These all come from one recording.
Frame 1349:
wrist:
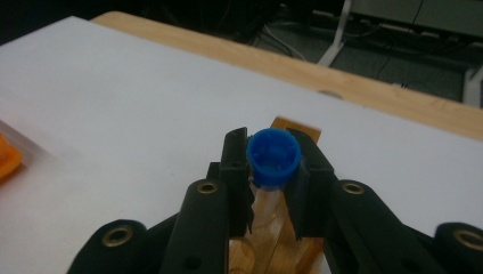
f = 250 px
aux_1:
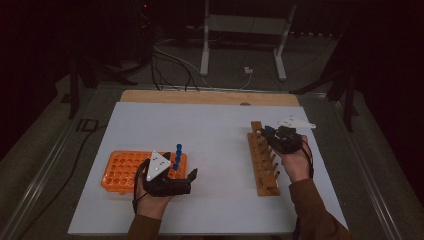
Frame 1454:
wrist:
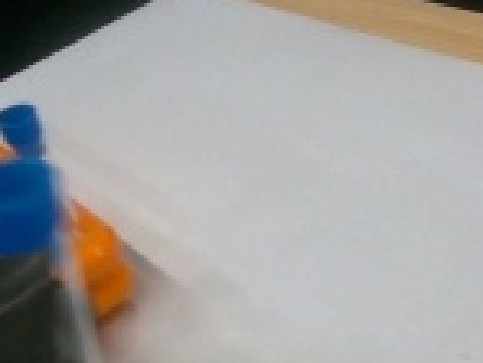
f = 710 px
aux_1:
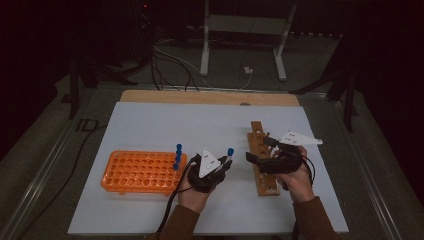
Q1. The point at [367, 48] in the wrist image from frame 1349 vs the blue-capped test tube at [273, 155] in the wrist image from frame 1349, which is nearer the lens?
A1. blue-capped test tube at [273, 155] in the wrist image from frame 1349

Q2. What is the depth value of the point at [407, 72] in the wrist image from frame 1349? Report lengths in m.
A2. 1.441

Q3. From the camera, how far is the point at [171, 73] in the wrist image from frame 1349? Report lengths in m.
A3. 0.377

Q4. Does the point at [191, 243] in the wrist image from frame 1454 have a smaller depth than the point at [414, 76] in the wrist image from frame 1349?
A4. yes

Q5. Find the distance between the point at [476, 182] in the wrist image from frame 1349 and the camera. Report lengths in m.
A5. 0.245

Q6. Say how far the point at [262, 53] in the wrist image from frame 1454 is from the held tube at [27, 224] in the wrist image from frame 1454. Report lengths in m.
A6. 0.420

